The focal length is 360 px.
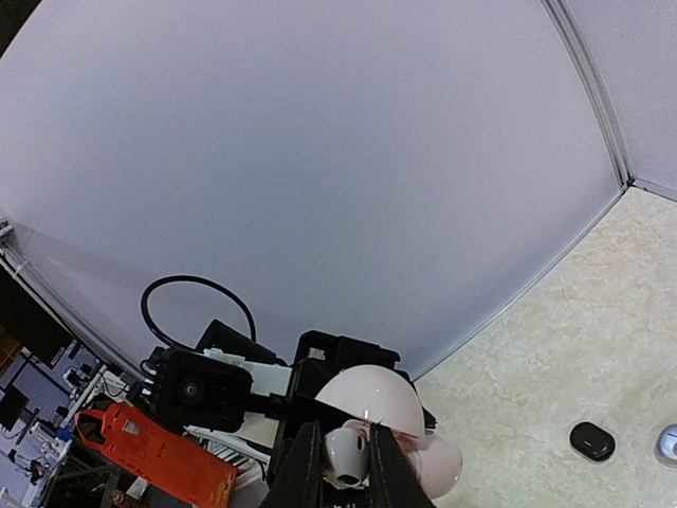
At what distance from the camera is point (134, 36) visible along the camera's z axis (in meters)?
0.394

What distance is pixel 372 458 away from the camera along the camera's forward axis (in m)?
0.077

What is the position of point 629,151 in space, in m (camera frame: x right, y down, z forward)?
(0.597, -0.207, 0.556)

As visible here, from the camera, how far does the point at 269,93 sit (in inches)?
18.31

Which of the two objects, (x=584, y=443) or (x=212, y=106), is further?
(x=212, y=106)

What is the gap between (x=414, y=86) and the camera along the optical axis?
493 millimetres

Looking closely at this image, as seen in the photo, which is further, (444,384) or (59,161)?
(444,384)

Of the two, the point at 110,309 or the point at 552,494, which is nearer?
the point at 552,494

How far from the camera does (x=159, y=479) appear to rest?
1.935 ft

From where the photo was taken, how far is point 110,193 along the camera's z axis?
473 mm

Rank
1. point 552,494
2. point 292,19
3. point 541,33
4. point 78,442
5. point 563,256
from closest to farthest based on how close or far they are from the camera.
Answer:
point 552,494, point 292,19, point 541,33, point 563,256, point 78,442

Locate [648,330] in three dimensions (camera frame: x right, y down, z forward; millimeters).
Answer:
(446, 113, 379)

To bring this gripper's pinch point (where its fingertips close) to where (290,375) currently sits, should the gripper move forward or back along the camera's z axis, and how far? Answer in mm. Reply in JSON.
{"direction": "forward", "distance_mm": 114}

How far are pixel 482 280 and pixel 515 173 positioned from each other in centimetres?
20.7

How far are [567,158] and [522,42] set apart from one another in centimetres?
23.5

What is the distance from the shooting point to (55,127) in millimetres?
415

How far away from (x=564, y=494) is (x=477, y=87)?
59.9 cm

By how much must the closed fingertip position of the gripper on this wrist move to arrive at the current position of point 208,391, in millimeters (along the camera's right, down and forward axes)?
(-66, 15, 68)

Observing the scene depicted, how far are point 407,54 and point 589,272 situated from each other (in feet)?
1.554

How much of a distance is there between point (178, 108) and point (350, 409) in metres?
0.489

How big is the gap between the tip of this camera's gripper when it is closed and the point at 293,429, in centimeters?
9.5

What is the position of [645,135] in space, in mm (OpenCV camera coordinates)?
(575, -219, 484)

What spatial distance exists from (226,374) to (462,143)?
0.507 meters

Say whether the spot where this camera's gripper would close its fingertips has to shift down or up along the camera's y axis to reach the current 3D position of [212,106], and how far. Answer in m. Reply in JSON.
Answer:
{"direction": "up", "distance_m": 0.257}

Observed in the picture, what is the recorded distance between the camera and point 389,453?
0.073 m

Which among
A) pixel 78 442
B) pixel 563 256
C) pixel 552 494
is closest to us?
pixel 552 494

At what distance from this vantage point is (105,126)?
435mm
